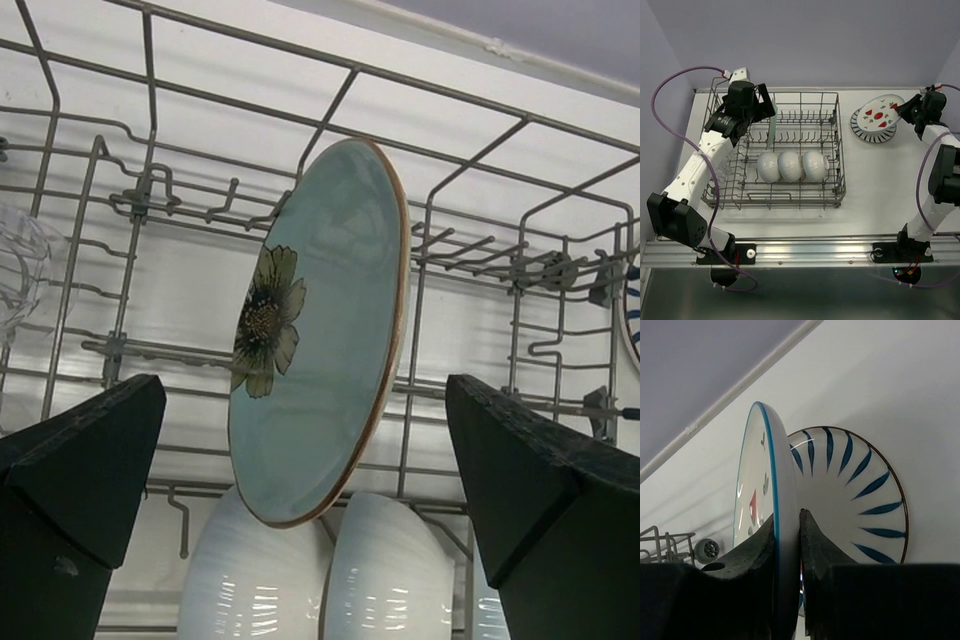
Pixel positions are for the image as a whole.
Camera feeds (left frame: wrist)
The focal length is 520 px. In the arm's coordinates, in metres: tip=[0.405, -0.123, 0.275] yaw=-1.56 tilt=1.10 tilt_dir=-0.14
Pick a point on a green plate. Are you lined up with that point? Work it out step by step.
Green plate: pixel (332, 255)
Spot straight below the gripper: (228, 408)
Offset right in the picture ≈ 0.042 m
Offset up in the picture ≈ 0.075 m
Picture right, in the arm's axes = (cos(yaw), sin(yaw)) = (cos(-1.56), sin(-1.56)) = (0.011, -1.000)
Picture up, in the arm's axes = (-sin(yaw), cos(yaw)) = (1.000, 0.011)
Move = offset right × picture right + offset up × picture up = 0.042 × (0.011, -1.000) + 0.075 × (1.000, 0.011) = (0.075, -0.041) m
Target = tip + move = (0.405, -0.123) + (0.075, -0.041) = (0.480, -0.164) m
Distance to move = √(0.075² + (-0.041)²) = 0.085 m
Lined up (within 0.02 m)? 0.085 ≥ 0.02, so no
